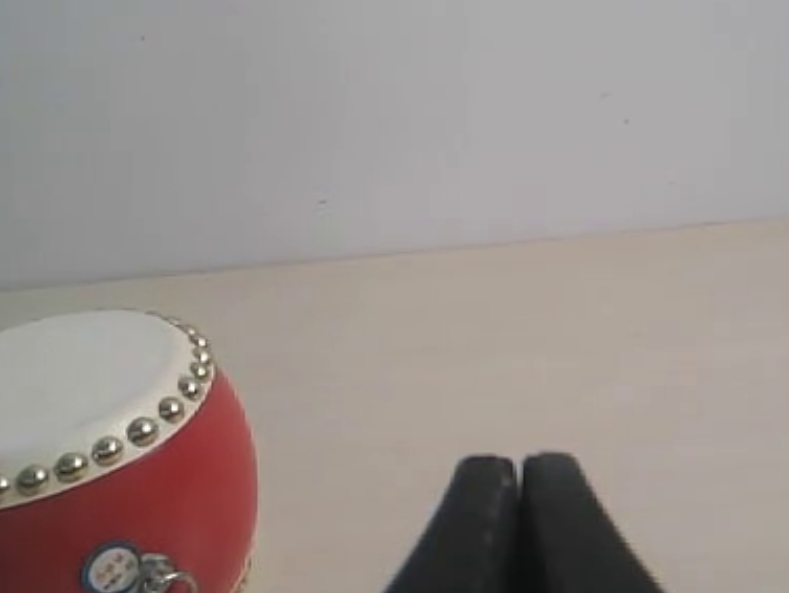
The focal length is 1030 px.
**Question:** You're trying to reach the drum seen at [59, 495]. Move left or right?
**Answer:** left

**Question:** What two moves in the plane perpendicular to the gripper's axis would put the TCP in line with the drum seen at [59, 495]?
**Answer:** 5.7 in left, 4.8 in down

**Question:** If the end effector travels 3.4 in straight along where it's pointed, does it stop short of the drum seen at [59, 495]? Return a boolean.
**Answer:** true

